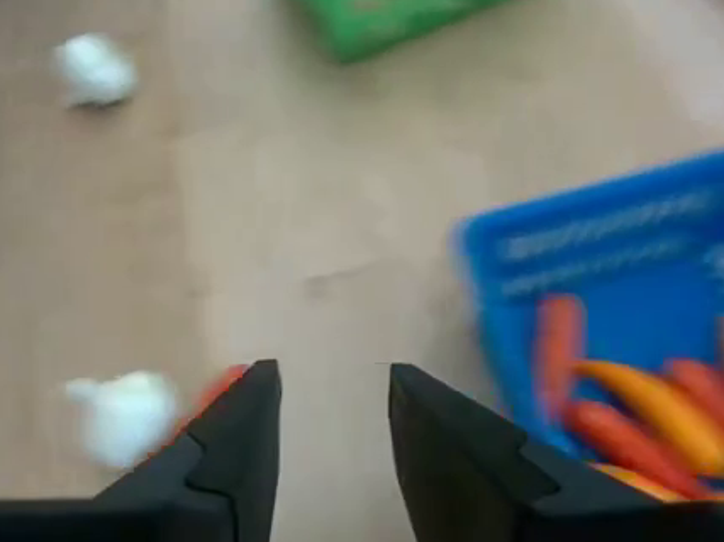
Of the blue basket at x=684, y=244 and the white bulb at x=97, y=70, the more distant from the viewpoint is the white bulb.
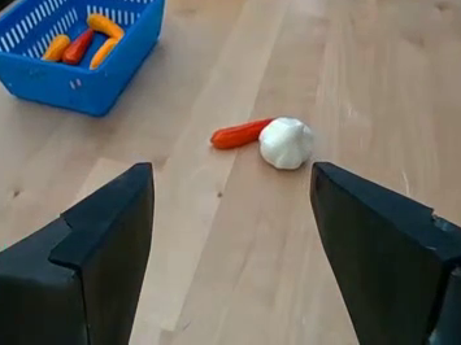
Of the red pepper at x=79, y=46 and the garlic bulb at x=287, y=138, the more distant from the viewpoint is the red pepper.
